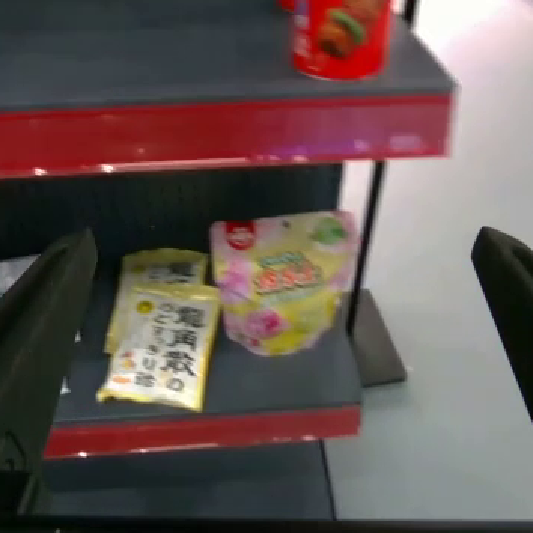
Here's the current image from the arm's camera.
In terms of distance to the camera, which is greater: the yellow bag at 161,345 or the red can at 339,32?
yellow bag
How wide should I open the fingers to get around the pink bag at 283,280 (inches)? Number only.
6.7
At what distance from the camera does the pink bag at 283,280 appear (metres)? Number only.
0.623
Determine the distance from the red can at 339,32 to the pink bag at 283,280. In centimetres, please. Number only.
35.0
